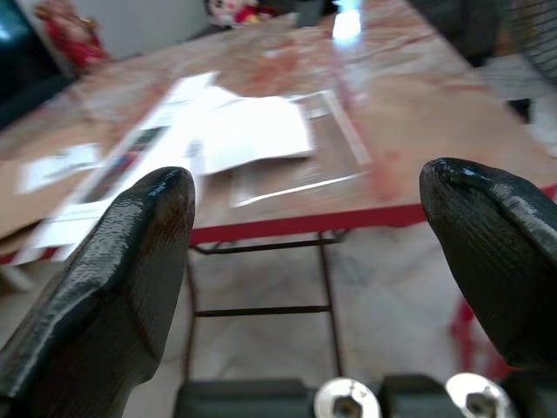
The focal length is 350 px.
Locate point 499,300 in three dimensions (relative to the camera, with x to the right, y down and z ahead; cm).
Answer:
(4.4, 1.8, 6.9)

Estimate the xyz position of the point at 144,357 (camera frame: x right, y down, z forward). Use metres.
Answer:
(-0.025, 0.028, 0.067)

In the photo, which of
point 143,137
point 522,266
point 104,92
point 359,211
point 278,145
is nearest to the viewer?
point 522,266

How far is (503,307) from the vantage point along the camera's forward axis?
0.069 metres

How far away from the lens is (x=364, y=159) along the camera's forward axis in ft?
0.961

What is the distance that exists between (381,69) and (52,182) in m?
0.415

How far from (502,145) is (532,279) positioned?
0.244m

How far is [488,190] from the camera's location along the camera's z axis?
0.229 ft

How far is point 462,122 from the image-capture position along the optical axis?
0.301 meters

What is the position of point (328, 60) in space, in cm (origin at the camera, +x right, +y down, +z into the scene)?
(7.9, -21.8, 52.9)

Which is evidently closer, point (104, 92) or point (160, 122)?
point (160, 122)

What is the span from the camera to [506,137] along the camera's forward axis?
27.0 cm

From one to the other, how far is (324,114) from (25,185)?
1.152 ft

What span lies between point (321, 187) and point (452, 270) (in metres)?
0.193

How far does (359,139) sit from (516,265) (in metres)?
0.268

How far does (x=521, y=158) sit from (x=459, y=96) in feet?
0.389

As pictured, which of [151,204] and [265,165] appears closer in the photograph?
[151,204]

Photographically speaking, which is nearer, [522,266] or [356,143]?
[522,266]

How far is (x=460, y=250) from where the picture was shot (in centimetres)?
8.1

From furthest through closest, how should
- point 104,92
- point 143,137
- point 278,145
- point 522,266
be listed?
point 104,92 > point 143,137 > point 278,145 > point 522,266

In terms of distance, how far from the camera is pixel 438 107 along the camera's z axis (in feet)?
1.091

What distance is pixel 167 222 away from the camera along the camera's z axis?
0.249 feet

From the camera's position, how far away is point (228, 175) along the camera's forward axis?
13.02 inches
